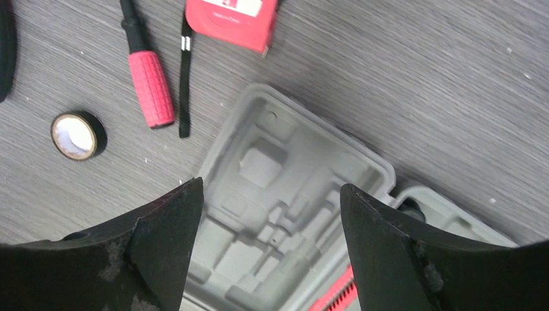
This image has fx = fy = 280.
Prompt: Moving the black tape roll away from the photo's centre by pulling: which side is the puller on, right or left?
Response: Left.

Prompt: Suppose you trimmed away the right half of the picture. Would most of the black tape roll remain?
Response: Yes.

